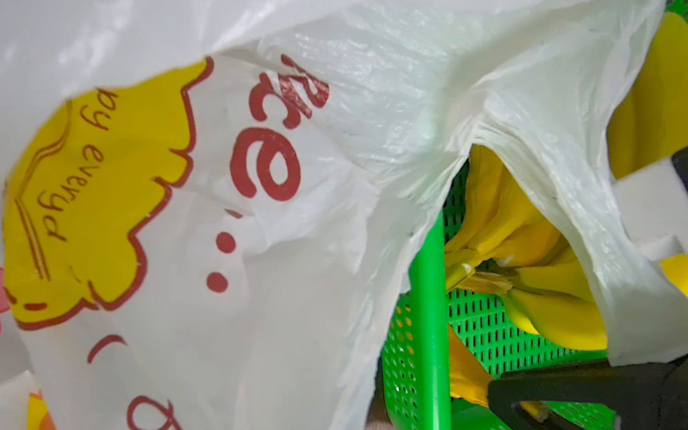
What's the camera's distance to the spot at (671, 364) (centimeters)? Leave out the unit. 18.2
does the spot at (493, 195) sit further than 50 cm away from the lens No
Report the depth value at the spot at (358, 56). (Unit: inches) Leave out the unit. 5.1
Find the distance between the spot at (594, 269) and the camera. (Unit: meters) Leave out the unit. 0.185
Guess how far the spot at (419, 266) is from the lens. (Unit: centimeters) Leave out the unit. 19.7
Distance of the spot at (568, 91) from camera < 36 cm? Yes
